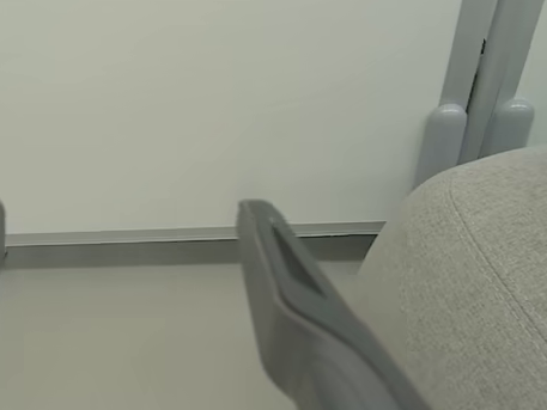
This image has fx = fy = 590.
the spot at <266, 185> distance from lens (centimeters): 72.8
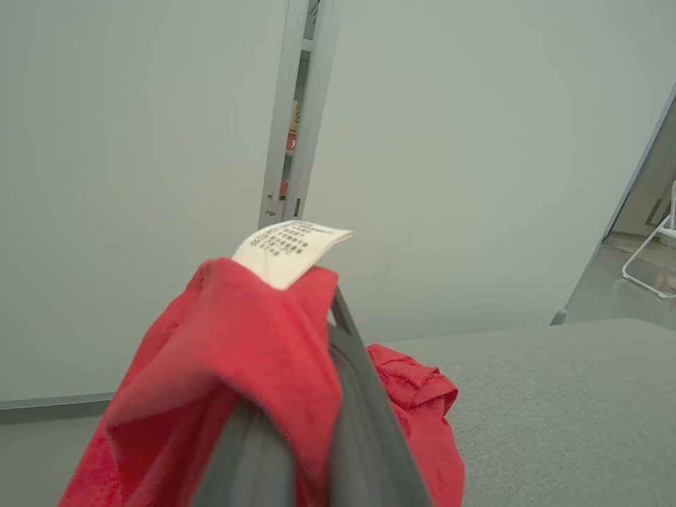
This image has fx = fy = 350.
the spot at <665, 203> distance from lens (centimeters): 328.6
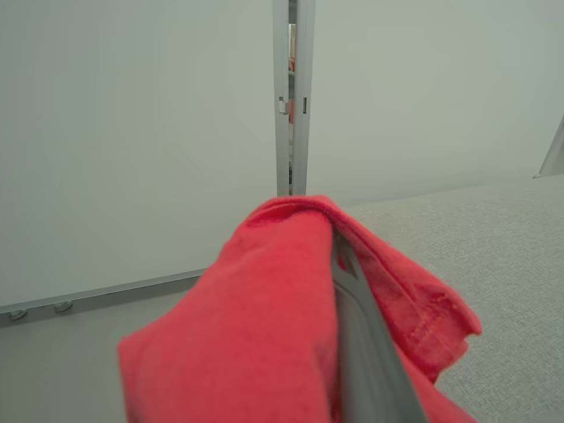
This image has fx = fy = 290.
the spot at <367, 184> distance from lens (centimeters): 80.8
